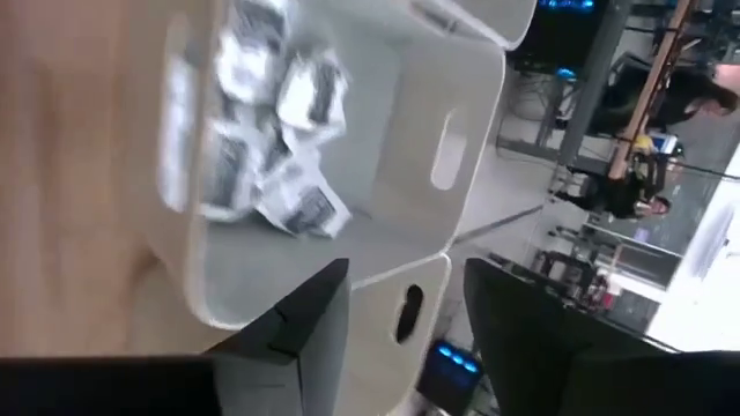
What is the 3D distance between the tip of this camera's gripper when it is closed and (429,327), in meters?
0.211

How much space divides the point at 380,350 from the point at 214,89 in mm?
266

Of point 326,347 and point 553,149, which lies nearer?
point 326,347

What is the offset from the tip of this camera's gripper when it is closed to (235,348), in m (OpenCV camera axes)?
(-0.033, 0.003, -0.051)

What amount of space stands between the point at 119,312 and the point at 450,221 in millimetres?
197

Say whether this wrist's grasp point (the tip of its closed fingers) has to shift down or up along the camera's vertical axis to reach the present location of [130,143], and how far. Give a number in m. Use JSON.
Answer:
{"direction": "up", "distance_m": 0.044}

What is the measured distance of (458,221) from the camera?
25.8 centimetres

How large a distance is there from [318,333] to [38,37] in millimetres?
142

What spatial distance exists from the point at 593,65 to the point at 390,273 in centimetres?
241.4

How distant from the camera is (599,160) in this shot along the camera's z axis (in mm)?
2364

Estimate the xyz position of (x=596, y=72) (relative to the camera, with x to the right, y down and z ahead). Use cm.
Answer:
(124.5, -77.6, 210.2)

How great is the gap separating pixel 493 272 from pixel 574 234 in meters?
4.236

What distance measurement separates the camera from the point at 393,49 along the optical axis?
26.1 cm

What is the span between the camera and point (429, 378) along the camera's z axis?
3076 mm

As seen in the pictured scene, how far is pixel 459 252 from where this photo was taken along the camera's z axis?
2711mm

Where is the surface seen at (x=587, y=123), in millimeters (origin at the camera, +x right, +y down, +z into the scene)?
(1264, -514, 2220)

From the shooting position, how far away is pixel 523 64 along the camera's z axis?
2.251 meters

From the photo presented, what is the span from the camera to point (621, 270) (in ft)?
11.764

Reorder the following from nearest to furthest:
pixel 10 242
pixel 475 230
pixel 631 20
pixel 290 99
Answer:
pixel 10 242
pixel 290 99
pixel 631 20
pixel 475 230

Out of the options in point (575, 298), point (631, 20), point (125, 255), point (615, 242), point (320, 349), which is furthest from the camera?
point (615, 242)

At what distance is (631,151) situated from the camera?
85.49 inches

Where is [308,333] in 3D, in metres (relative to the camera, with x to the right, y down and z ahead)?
(-0.012, 0.021, 0.064)

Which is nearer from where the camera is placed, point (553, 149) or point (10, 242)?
point (10, 242)

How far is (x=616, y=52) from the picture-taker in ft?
7.015

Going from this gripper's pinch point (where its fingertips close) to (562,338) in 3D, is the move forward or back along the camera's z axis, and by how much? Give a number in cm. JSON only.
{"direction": "back", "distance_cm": 4.8}

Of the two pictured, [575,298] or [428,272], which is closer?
[428,272]

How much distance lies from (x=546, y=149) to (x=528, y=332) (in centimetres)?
270.5
